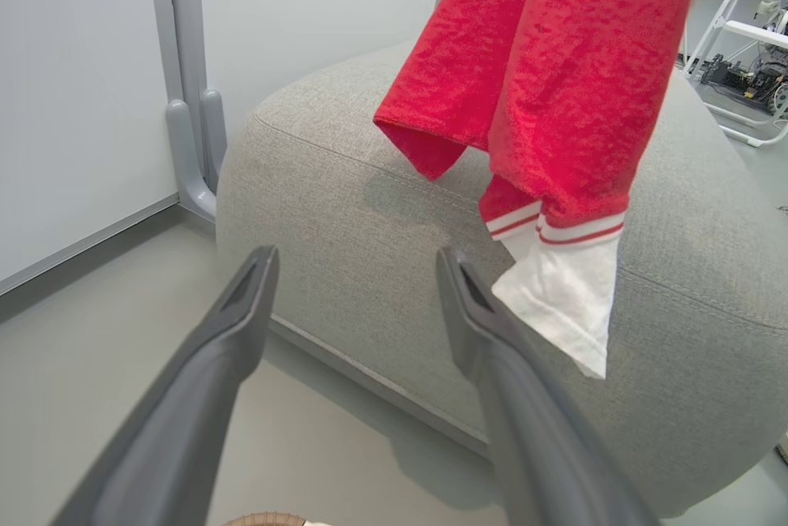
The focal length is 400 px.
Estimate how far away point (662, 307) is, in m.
0.259
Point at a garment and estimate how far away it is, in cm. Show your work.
Position in the image: (531, 82)
Edges: (381, 105), (636, 164)
Size in the image = √((636 − 381)² + (164 − 105)²) = 262 px
True size ≈ 15.3 cm
Distance from the camera = focal length × true size ÷ size in the image = 400 × 15.3 ÷ 262 = 23.4 cm
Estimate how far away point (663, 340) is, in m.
0.258
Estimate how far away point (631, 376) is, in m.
0.269
